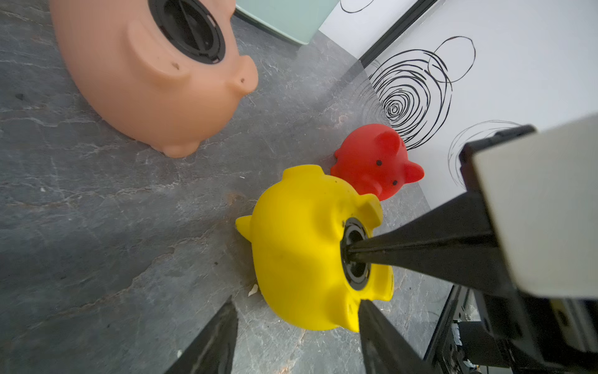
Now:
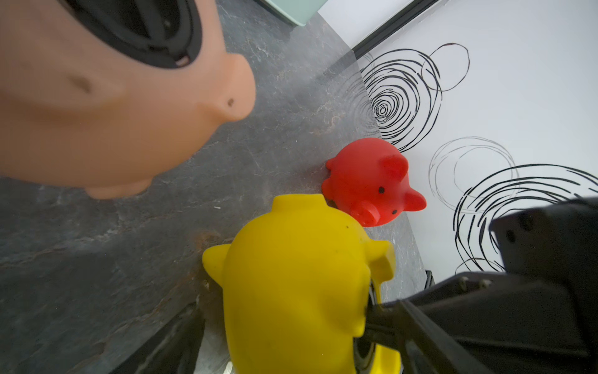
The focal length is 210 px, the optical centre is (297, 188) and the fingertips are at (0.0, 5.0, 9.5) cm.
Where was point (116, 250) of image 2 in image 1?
[178, 195]
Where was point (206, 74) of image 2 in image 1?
[229, 67]
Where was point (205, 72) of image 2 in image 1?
[228, 66]
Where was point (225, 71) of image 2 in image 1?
[238, 64]
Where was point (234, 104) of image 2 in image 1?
[244, 81]
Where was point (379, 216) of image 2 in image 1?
[381, 188]
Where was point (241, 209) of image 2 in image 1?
[260, 181]
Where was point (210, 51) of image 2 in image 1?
[230, 55]
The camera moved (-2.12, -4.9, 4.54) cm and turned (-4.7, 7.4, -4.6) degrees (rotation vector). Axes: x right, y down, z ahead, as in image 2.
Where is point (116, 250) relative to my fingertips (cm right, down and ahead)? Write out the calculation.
In image 1: (178, 195)
Lens distortion: small
With the camera's turn undone = (178, 195) rotated by (4.7, -7.4, 4.6) degrees = (139, 166)
Disparity in y = 166 - 250 = -84 px
Pixels from centre = 166 - 188 = -22 px
Depth = (focal length * move down - pixels from centre * move ahead) / disparity = (210 * (-4.9) - (-22) * 4.54) / (-84) = (-1029 - (-99.88)) / (-84) = -929.12 / (-84) = 11.1 cm
Right of the camera ~ -9.6 cm
Down from the camera ~ 3.1 cm
From the fingertips = (right, down, depth) - fingertips = (-9.6, 3.1, 11.1) - (0.0, 5.0, 9.5) = (-9.6, -1.9, 1.6) cm
Between the fingers? no
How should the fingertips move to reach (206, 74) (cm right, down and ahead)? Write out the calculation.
In image 1: (229, 67)
Lens distortion: small, but non-square pixels can throw off triangulation
Depth ~ 7.9 cm
Right of the camera ~ -3.4 cm
Down from the camera ~ -4.0 cm
From the fingertips = (right, down, depth) - fingertips = (-3.4, -4.0, 7.9) - (0.0, 5.0, 9.5) = (-3.4, -9.0, -1.6) cm
Between the fingers? no
